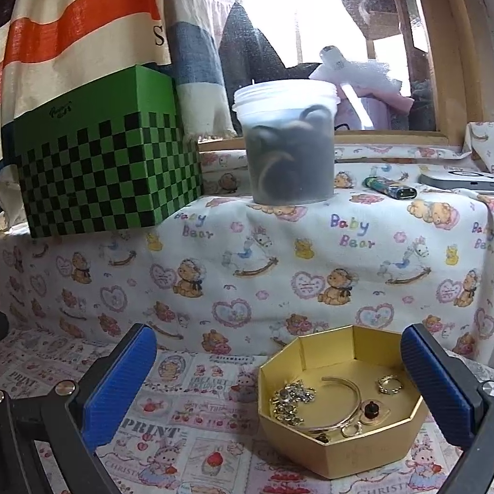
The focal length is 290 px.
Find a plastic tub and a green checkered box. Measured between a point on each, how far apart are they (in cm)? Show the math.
Plastic tub: at (285, 119), depth: about 22.0 cm
Green checkered box: at (103, 157), depth: about 20.1 cm
Difference across the image: about 15.2 cm
Depth difference = 22.0 - 20.1 = 1.9 cm
Total distance = sqrt(difference across the image^2 + depth difference^2) = sqrt(15.2^2 + 1.9^2) = 15.3 cm
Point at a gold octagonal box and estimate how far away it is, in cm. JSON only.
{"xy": [360, 355], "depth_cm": 24.4}
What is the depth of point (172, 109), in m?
0.247
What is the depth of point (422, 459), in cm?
13.5
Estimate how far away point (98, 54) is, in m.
0.263
